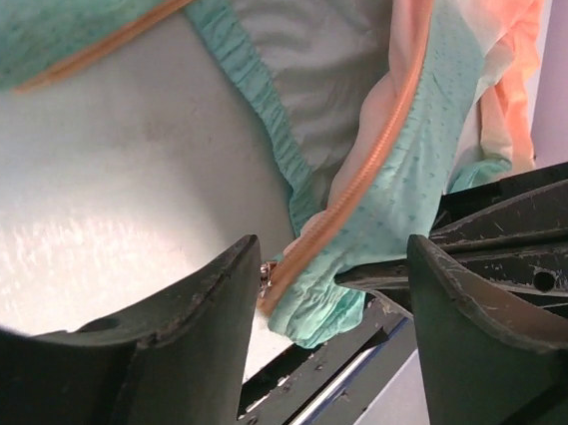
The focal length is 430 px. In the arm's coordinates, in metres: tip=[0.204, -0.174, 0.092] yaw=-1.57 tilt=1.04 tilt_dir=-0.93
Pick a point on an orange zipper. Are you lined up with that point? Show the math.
Orange zipper: pixel (313, 239)
Where the gripper would land if it went straight down: (180, 190)
Error right in the picture ≈ -0.008 m (measured parallel to the ground, though from here the point appears right of the landing spot)
Error up in the picture ≈ 0.003 m
Picture right, in the arm's axes = (cos(yaw), sin(yaw)) = (cos(-1.57), sin(-1.57)) = (0.001, -1.000)
Picture up, in the arm's axes = (-sin(yaw), cos(yaw)) = (1.000, 0.001)
Move = error right * picture right + error up * picture up = -0.008 * (0.001, -1.000) + 0.003 * (1.000, 0.001) = (0.003, 0.008) m
Target = tip + move = (0.204, -0.174) + (0.003, 0.008) = (0.207, -0.166) m
Length of the move = sqrt(0.003^2 + 0.008^2) = 0.009 m
Lined up (within 0.02 m)? 0.009 < 0.02, so yes
